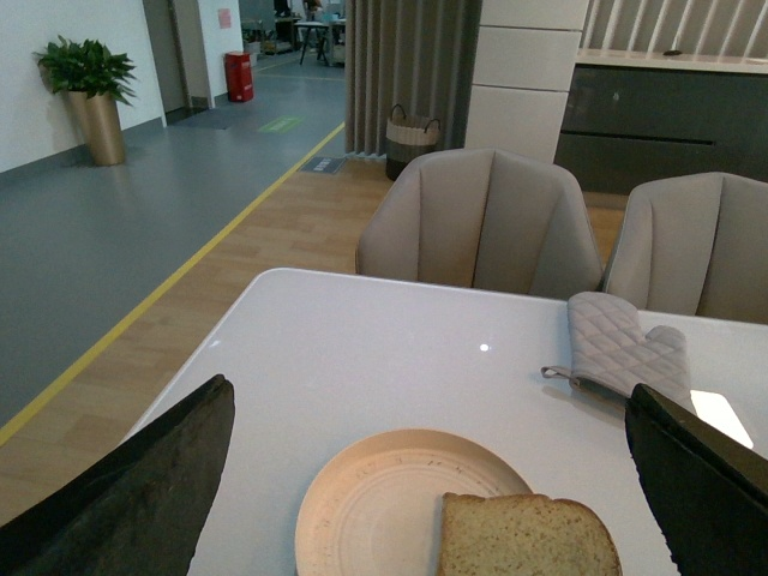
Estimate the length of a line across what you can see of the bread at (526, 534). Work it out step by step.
Actual size ≈ 13.5 cm
Endpoints: (442, 534), (609, 534)
Size in the image = 609 - 442 = 167 px
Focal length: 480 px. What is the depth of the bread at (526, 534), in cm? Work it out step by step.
Depth = focal length × actual size / size in the image = 480 × 13.5 / 167 = 38.8 cm
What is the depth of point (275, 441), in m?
0.533
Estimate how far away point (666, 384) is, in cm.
58.1
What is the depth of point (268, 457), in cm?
51.3
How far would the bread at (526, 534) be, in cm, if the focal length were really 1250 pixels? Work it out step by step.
Depth = focal length × actual size / size in the image = 1250 × 13.5 / 167 = 101.0 cm
